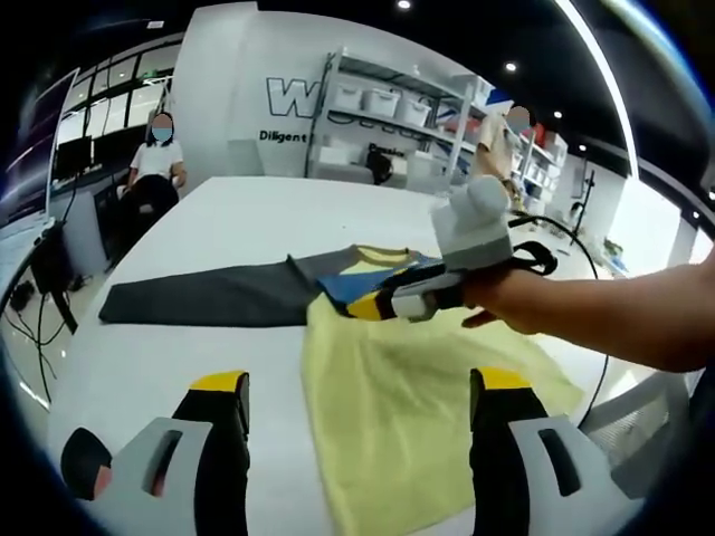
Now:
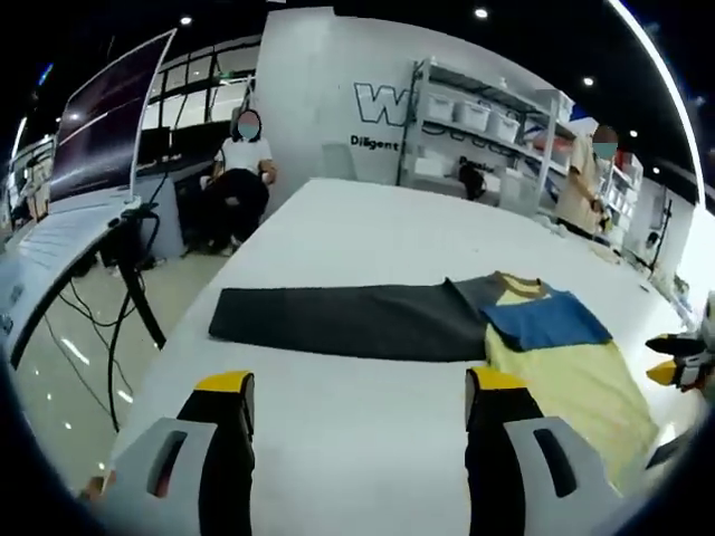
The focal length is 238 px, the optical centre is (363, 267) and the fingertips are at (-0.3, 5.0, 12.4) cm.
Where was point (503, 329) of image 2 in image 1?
[335, 297]
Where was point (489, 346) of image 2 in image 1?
[312, 312]
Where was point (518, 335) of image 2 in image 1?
[351, 301]
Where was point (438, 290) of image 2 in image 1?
[278, 267]
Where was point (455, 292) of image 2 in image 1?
[293, 266]
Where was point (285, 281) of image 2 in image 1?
[162, 272]
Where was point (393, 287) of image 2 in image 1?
[238, 268]
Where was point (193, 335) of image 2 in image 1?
[91, 323]
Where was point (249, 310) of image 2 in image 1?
[129, 298]
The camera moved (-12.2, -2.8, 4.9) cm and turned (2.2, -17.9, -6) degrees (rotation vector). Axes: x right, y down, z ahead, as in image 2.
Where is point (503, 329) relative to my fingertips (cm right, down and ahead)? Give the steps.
Same point in image 1: (335, 297)
Lens distortion: too large to triangulate
Depth ≈ 25.7 cm
Right of the camera ≈ 17.8 cm
Down from the camera ≈ 7.9 cm
Offset = (right, down, depth) − fingertips = (17.8, 7.9, 25.7) − (-0.3, 5.0, 12.4) = (18.1, 2.9, 13.3) cm
Is that point where the fingertips would close? no
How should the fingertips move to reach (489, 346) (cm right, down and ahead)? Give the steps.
Same point in image 1: (312, 312)
Lens distortion: too large to triangulate
Depth ≈ 23.0 cm
Right of the camera ≈ 14.3 cm
Down from the camera ≈ 8.9 cm
Offset = (right, down, depth) − fingertips = (14.3, 8.9, 23.0) − (-0.3, 5.0, 12.4) = (14.6, 3.9, 10.6) cm
Is that point where the fingertips would close? no
